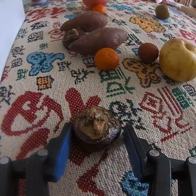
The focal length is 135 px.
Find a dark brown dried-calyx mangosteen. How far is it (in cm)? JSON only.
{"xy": [96, 127], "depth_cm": 10.3}
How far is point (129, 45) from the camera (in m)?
0.223
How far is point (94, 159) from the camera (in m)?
0.110
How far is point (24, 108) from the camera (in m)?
0.138
